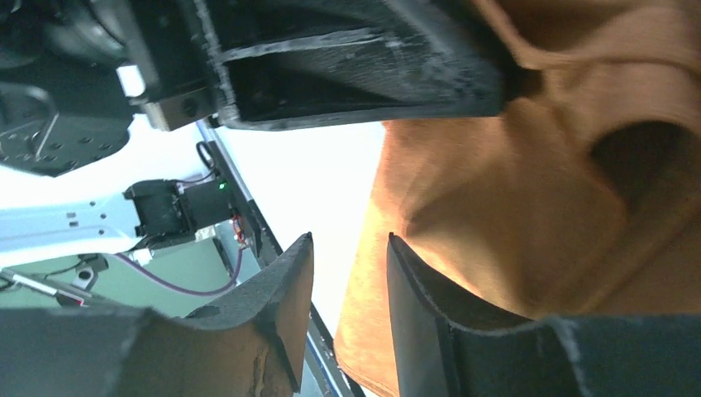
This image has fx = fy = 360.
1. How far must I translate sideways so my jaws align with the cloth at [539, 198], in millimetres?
53 millimetres to the right
